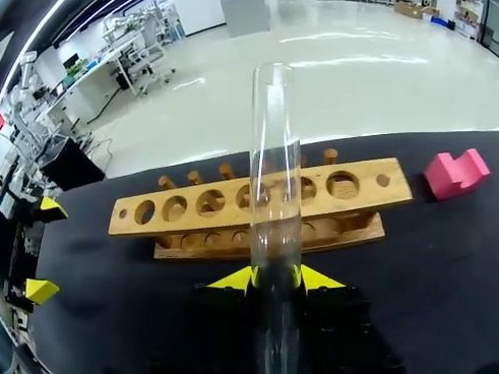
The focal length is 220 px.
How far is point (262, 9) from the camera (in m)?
2.462
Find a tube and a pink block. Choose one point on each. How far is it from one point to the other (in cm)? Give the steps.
Tube: at (276, 242), depth ~ 10.2 cm
Pink block: at (452, 177), depth ~ 17.6 cm
Gap across the image ~ 18.8 cm
Depth gap = 17.6 - 10.2 = 7.4 cm
Distance = sqrt(gap across the image**2 + depth gap**2) = sqrt(18.8**2 + 7.4**2) = 20.2 cm
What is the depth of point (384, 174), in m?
0.135
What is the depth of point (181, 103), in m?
1.876
